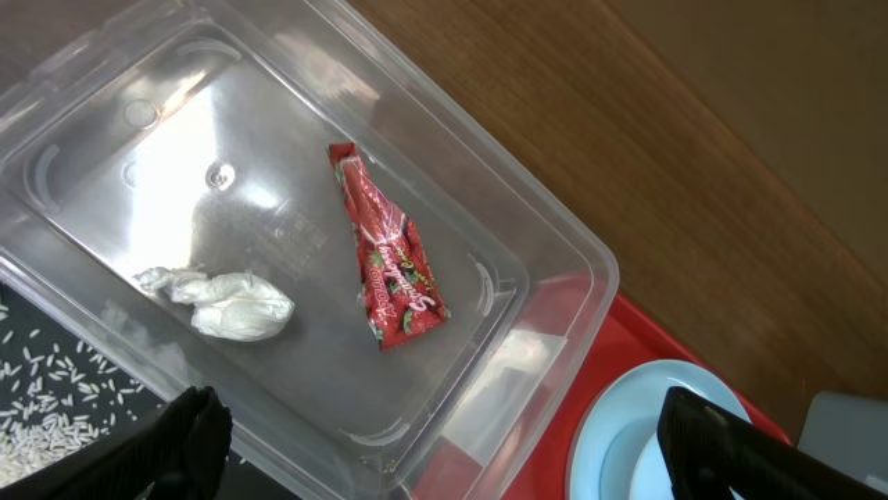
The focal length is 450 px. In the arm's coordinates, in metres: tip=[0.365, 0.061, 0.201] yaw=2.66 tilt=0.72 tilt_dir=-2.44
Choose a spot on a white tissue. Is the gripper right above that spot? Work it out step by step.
White tissue: pixel (242, 307)
Spot straight below the gripper: (341, 366)
Gap right in the image: about -0.058 m
Gap up in the image: about 0.033 m
Image right, in the arm's axes = (cos(yaw), sin(yaw)) = (cos(2.66), sin(2.66)) = (-0.886, 0.463)
Image up, in the arm's axes = (-sin(yaw), cos(yaw)) = (-0.463, -0.886)
Move = gap right * image right + gap up * image up = -0.058 * (-0.886, 0.463) + 0.033 * (-0.463, -0.886) = (0.036, -0.056) m
Goal = tip + move = (0.365, 0.061) + (0.036, -0.056) = (0.401, 0.005) m
Distance to move = sqrt(0.036^2 + (-0.056)^2) = 0.067 m
Lined up (within 0.02 m)? 0.067 >= 0.02, so no
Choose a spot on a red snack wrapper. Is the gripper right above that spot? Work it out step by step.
Red snack wrapper: pixel (405, 306)
Spot straight below the gripper: (341, 366)
Gap right in the image: about 0.039 m
Gap up in the image: about 0.038 m
Image right, in the arm's axes = (cos(yaw), sin(yaw)) = (cos(2.66), sin(2.66)) = (-0.886, 0.463)
Image up, in the arm's axes = (-sin(yaw), cos(yaw)) = (-0.463, -0.886)
Move = gap right * image right + gap up * image up = 0.039 * (-0.886, 0.463) + 0.038 * (-0.463, -0.886) = (-0.052, -0.016) m
Goal = tip + move = (0.365, 0.061) + (-0.052, -0.016) = (0.313, 0.045) m
Distance to move = sqrt((-0.052)^2 + (-0.016)^2) = 0.054 m
Lined up (within 0.02 m)? 0.054 >= 0.02, so no
